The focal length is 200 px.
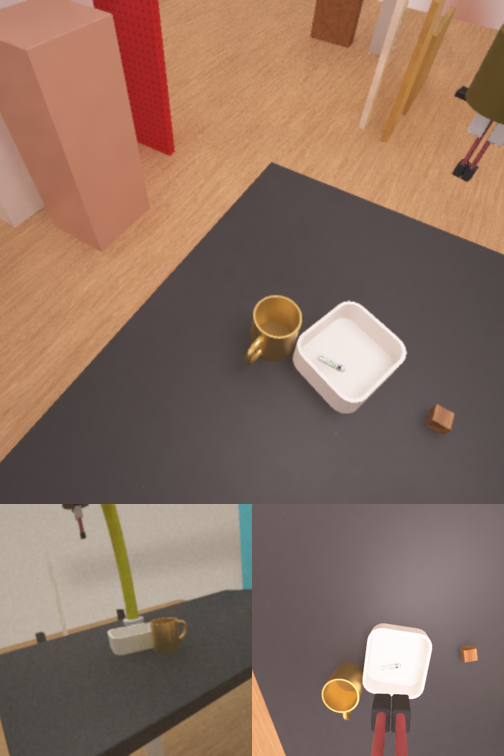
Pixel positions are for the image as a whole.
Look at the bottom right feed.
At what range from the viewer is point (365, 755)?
1.717ft

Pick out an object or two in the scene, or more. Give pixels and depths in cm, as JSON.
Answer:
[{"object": "mug", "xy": [343, 691], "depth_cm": 47.6}, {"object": "battery", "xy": [390, 667], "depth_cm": 44.7}, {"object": "cube", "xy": [469, 654], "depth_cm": 40.9}, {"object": "tray", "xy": [396, 653], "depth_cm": 44.9}]

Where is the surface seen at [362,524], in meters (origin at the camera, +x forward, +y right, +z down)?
(0.398, -0.030, -0.209)

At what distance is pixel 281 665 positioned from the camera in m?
0.486

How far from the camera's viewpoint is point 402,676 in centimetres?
46.0

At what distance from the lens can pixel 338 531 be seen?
1.331ft

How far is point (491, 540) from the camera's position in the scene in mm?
381

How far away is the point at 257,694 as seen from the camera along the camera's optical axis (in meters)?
1.454

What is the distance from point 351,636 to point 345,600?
0.081 meters

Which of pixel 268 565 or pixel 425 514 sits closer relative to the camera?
pixel 425 514

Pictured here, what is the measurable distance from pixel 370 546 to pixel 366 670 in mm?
252

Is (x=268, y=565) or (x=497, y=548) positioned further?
(x=268, y=565)

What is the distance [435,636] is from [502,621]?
0.472 ft

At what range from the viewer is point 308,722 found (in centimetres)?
51.6

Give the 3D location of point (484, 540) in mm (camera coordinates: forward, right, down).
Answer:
(382, 209, -175)

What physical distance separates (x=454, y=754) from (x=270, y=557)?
24.71 inches

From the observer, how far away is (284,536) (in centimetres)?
41.9
